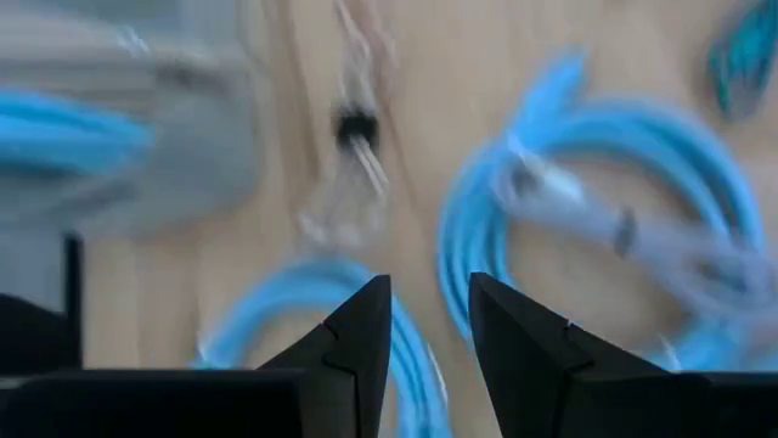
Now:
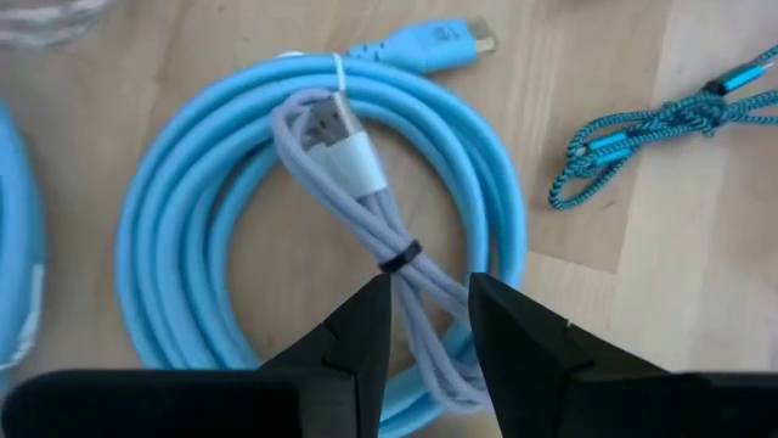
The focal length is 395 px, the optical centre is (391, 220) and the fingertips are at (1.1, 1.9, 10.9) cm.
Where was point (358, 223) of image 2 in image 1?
[579, 225]
